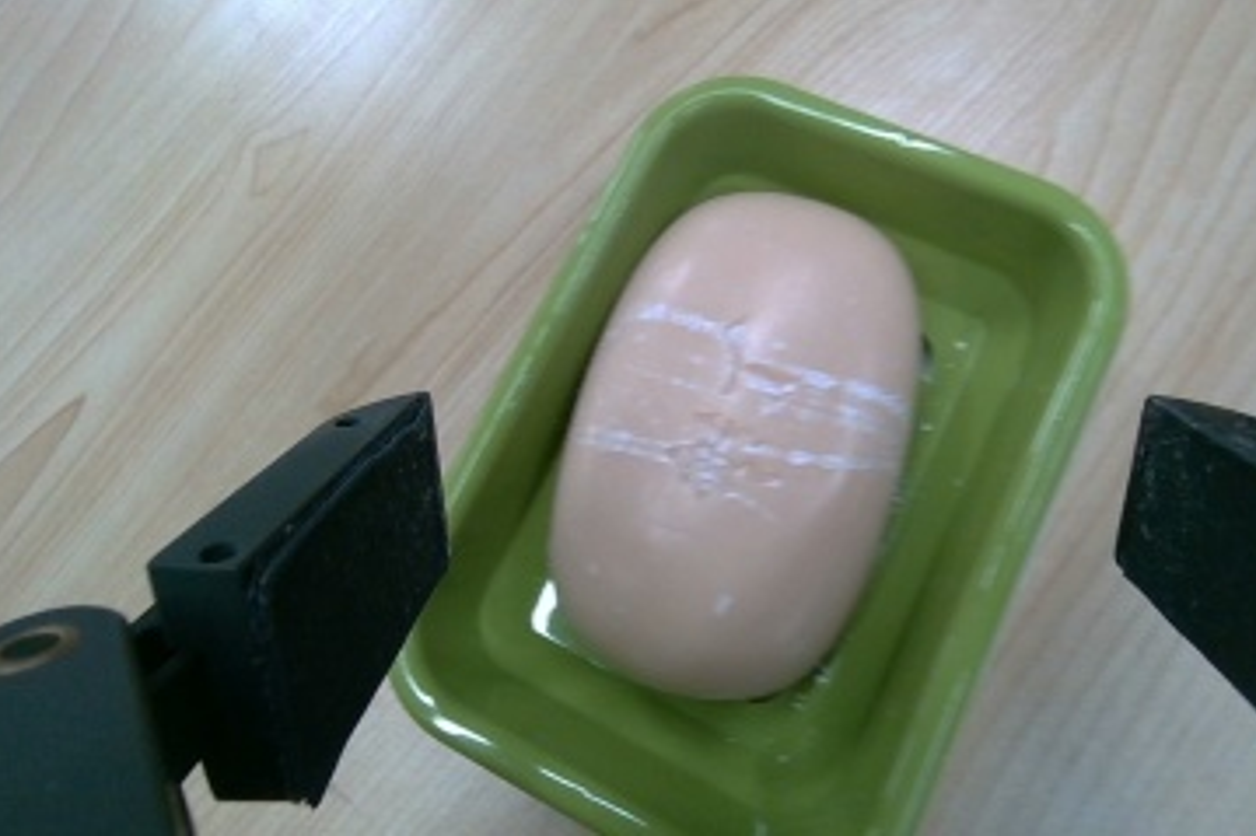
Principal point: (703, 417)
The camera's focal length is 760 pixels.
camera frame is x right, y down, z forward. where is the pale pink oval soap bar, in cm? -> (0.5, 0.8, 12.3)
